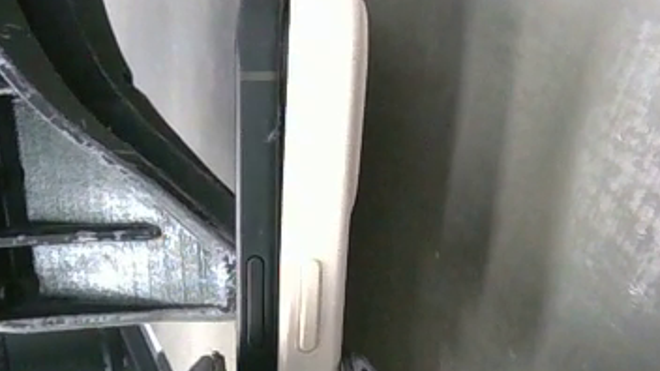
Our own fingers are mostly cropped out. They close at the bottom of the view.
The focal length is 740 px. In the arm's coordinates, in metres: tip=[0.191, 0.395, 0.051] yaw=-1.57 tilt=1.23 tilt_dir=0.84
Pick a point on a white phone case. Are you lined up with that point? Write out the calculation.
White phone case: pixel (327, 29)
Where the gripper would land if lowered vertically: (424, 348)
Offset right in the image ≈ 0.017 m, after correcting for the viewing angle (in raw pixels, the point is left of the landing spot)
Offset up in the image ≈ 0.064 m
Image right, in the arm's axes = (cos(yaw), sin(yaw)) = (cos(-1.57), sin(-1.57)) = (0.001, -1.000)
Image up, in the arm's axes = (-sin(yaw), cos(yaw)) = (1.000, 0.001)
Move = offset right · image right + offset up · image up = 0.017 · (0.001, -1.000) + 0.064 · (1.000, 0.001) = (0.064, -0.017) m
Target = tip + move = (0.191, 0.395) + (0.064, -0.017) = (0.255, 0.378) m
Distance to move = √(0.064² + (-0.017)²) = 0.066 m
Lined up (within 0.02 m)? 0.066 ≥ 0.02, so no
